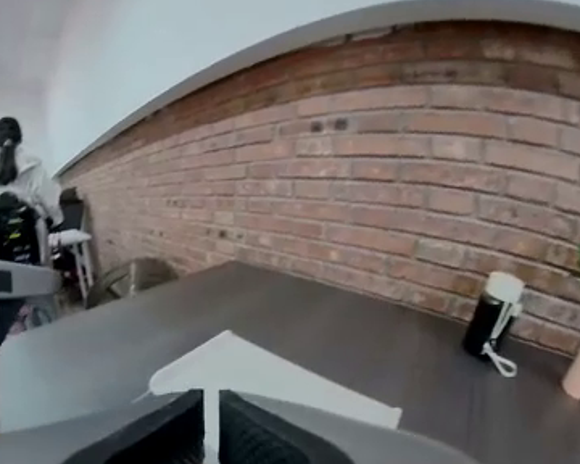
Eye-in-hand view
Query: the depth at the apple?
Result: This photo doesn't show any apple.
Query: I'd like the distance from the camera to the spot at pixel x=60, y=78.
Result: 1705 mm
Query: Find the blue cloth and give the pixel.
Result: I can't find the blue cloth in this picture.
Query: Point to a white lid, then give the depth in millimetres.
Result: x=256, y=371, 257 mm
